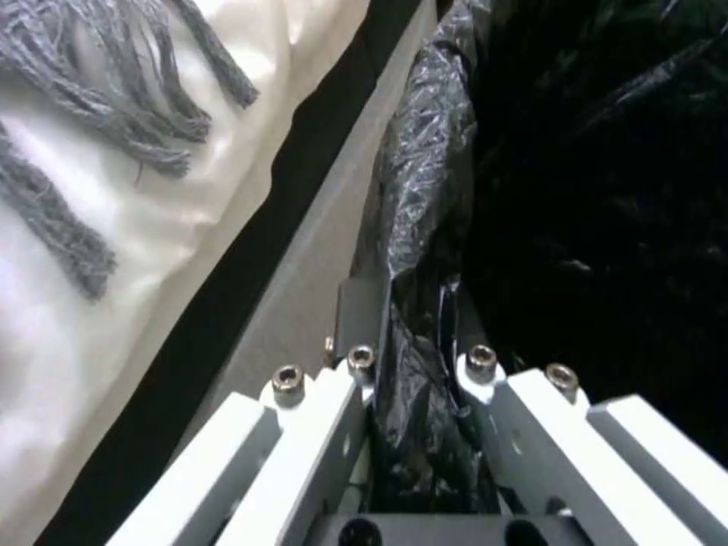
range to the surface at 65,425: 19.9 centimetres
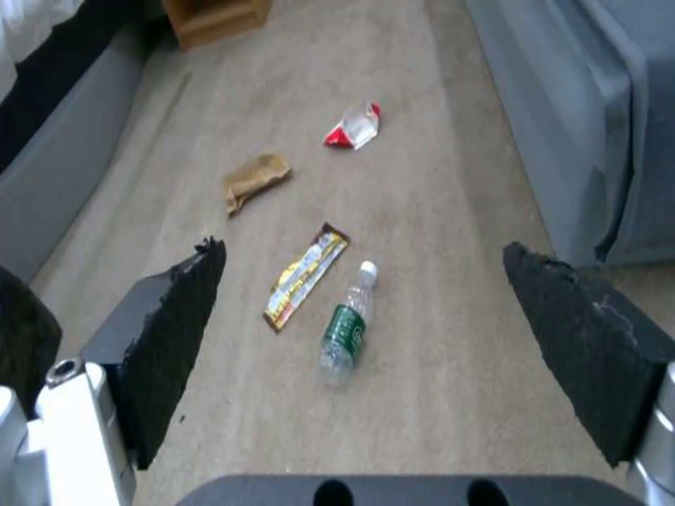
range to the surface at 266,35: 142.6 centimetres
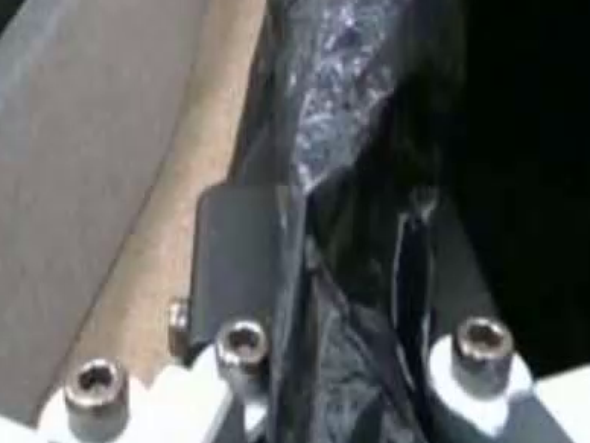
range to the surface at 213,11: 87.1 centimetres
